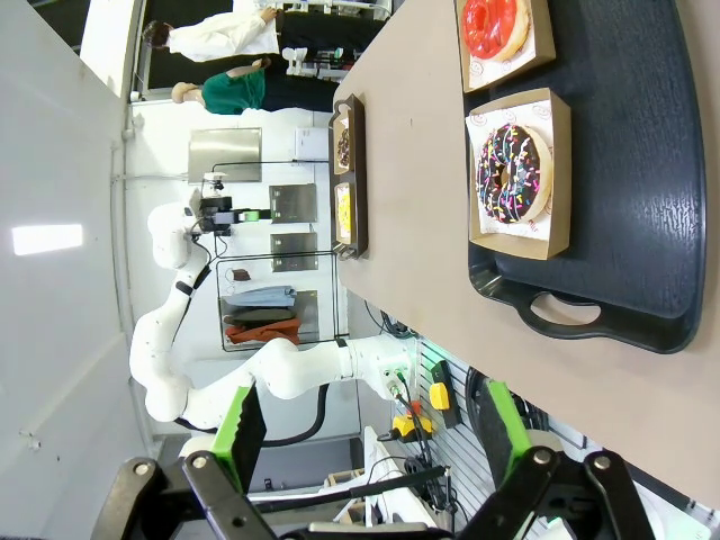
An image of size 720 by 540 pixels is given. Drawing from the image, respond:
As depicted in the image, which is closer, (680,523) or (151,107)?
(680,523)

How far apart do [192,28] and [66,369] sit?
251.6 centimetres

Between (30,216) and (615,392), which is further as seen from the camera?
(30,216)

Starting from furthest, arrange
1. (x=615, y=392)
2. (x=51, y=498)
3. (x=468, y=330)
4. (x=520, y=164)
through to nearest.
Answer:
(x=51, y=498) → (x=468, y=330) → (x=520, y=164) → (x=615, y=392)

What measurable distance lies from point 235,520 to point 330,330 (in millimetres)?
4606

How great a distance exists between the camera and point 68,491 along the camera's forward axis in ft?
6.606

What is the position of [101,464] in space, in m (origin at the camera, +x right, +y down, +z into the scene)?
(-2.212, 1.552, 2.677)

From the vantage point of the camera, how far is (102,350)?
10.350 feet

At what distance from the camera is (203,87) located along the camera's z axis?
259.8 centimetres

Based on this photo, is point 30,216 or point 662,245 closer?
point 662,245

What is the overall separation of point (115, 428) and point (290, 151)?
3.454 meters

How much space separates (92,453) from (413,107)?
11.275ft

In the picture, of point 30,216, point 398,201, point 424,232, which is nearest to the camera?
point 424,232

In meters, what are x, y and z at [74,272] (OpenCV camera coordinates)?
(-2.351, -0.051, 2.725)

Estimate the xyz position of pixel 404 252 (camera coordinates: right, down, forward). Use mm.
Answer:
(68, -47, 713)

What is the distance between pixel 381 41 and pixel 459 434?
0.844m

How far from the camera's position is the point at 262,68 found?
105.47 inches

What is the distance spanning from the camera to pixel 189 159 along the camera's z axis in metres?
4.103

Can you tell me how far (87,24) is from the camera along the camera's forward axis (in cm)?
295.9

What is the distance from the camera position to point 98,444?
2715mm

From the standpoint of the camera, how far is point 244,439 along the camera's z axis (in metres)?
0.120

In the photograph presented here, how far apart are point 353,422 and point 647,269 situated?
4754mm

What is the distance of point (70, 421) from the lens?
7.604 feet
